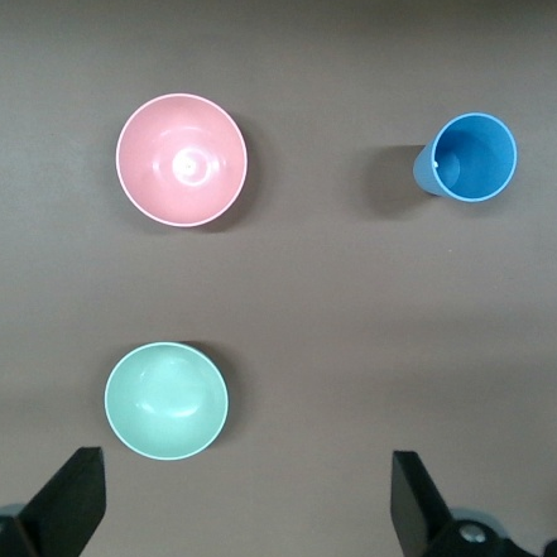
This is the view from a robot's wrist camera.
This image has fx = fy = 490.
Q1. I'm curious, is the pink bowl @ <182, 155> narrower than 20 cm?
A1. yes

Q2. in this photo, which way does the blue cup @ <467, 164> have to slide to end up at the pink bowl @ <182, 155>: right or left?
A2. left

